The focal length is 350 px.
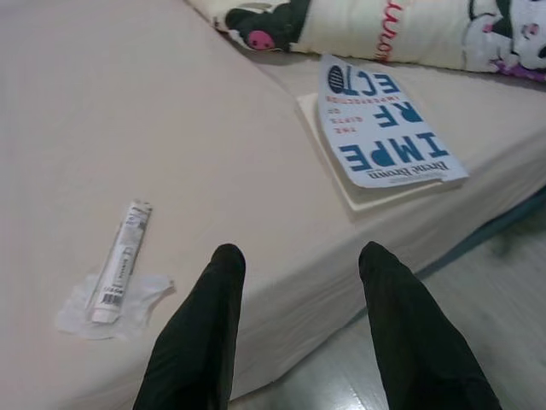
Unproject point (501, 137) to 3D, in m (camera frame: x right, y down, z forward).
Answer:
(0.285, -0.084, 0.446)

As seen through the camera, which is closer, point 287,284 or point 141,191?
point 287,284

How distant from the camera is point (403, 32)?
1.556 ft

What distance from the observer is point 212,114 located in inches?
19.92

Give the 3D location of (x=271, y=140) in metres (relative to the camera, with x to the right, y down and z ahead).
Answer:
(-0.007, -0.085, 0.469)

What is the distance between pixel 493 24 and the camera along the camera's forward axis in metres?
0.442

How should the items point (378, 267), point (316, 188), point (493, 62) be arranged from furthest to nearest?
point (493, 62), point (316, 188), point (378, 267)

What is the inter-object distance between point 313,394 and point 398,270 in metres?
0.679

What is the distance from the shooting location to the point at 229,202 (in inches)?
16.73

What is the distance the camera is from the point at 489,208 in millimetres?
496

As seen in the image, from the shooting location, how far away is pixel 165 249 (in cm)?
40.0

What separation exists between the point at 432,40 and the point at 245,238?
0.365 meters

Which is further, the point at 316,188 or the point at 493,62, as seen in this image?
the point at 493,62

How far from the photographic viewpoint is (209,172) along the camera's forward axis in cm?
45.1

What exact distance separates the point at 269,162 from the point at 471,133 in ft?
0.857

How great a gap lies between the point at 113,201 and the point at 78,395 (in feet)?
0.703

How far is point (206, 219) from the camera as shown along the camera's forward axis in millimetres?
416

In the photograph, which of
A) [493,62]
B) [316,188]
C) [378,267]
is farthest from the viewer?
[493,62]

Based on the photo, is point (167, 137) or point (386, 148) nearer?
point (386, 148)

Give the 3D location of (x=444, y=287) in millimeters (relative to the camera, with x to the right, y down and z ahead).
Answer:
(380, 190, 799)

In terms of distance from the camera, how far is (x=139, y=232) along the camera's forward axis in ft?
1.316

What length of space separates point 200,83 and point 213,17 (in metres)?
0.133

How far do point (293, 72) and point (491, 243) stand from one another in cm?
65.8
